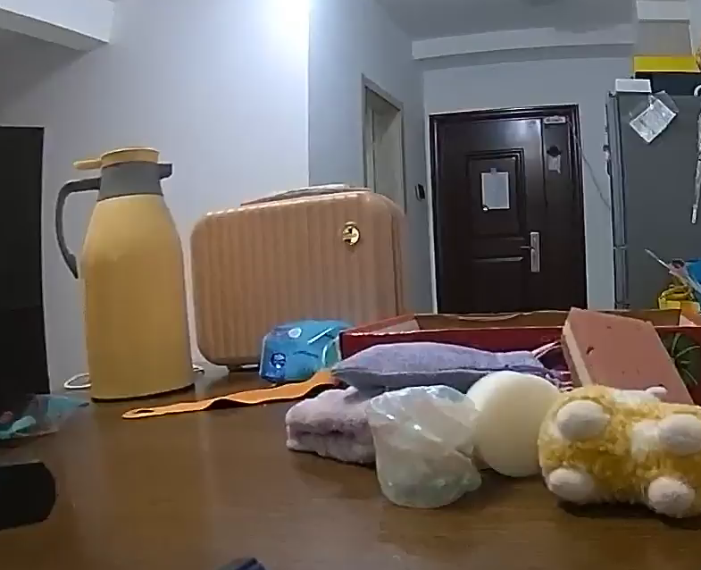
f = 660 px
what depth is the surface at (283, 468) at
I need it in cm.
Estimated at 42.7 cm.
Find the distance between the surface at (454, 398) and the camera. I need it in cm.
Approximately 35.3 cm.
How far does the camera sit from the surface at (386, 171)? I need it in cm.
It's 448.0 cm away.
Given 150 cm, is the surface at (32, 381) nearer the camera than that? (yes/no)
yes
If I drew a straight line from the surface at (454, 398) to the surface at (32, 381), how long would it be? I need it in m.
Best guess: 0.517 m.
